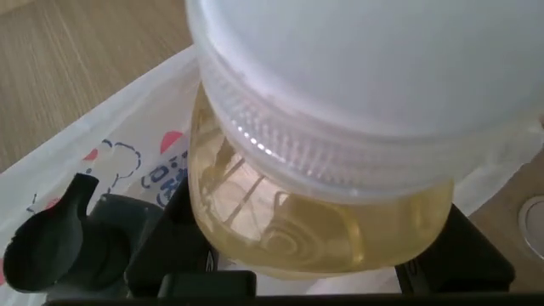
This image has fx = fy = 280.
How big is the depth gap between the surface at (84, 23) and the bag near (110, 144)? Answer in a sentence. Behind the bag near (110, 144), at a greater camera distance, sits the surface at (84, 23), by 19.0 centimeters.
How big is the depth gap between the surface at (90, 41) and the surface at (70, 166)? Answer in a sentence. Behind the surface at (70, 166), at a greater camera distance, sits the surface at (90, 41), by 18.3 centimeters.
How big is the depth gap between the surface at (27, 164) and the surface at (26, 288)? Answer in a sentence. Behind the surface at (26, 288), at a greater camera distance, sits the surface at (27, 164), by 6.8 centimeters.
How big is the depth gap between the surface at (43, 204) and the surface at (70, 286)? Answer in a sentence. Behind the surface at (70, 286), at a greater camera distance, sits the surface at (43, 204), by 7.0 centimeters.
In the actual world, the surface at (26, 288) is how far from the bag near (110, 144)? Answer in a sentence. The direct distance between the surface at (26, 288) and the bag near (110, 144) works out to 10.8 centimeters.
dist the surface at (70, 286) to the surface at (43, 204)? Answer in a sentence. Measured point to point, the surface at (70, 286) and the surface at (43, 204) are 9.8 centimeters apart.
